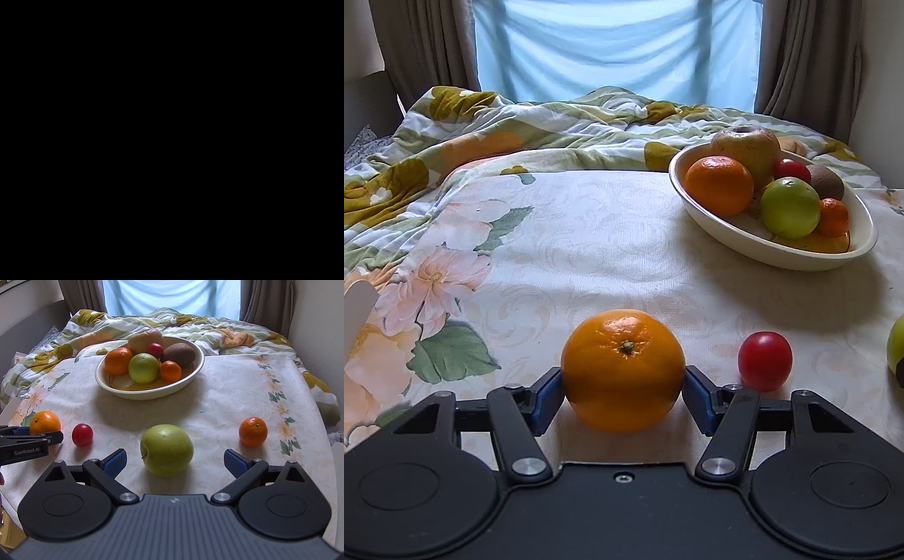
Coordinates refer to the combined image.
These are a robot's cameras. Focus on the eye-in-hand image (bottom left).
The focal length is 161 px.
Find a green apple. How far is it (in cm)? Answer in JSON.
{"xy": [166, 449], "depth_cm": 14.3}
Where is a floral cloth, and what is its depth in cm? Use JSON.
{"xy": [236, 383], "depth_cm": 26.4}
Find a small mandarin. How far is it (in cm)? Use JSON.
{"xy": [253, 432], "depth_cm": 16.9}
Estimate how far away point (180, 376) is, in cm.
25.1
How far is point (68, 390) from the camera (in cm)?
28.8
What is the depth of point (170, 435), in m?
0.150
